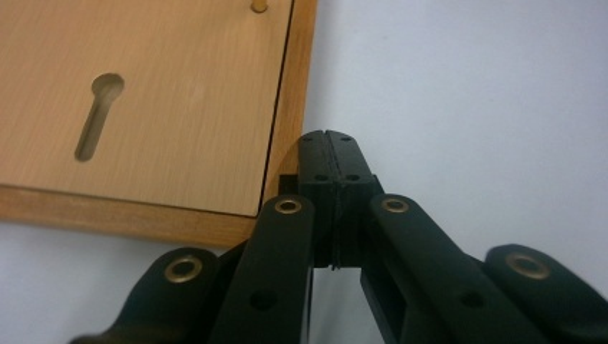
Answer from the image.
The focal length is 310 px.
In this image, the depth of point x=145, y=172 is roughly 9.2 cm.
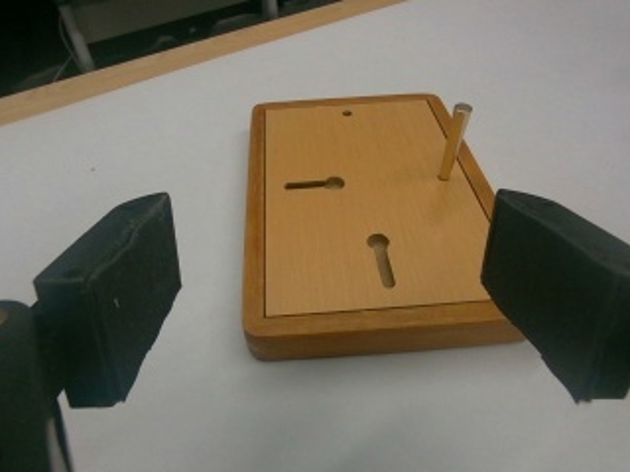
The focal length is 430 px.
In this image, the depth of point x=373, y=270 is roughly 18.4 cm.
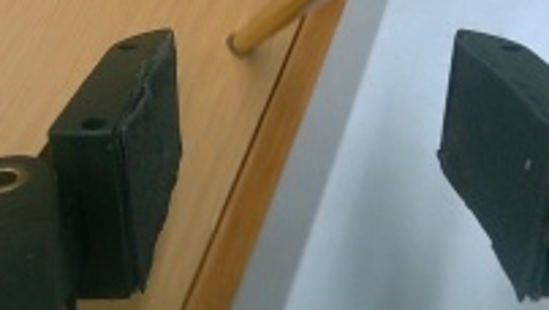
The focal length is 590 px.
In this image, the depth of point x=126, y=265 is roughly 8.2 cm.
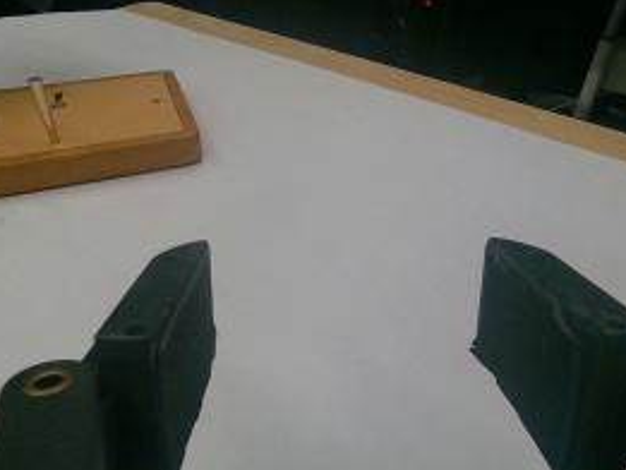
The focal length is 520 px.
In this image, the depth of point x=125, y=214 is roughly 29.5 cm.
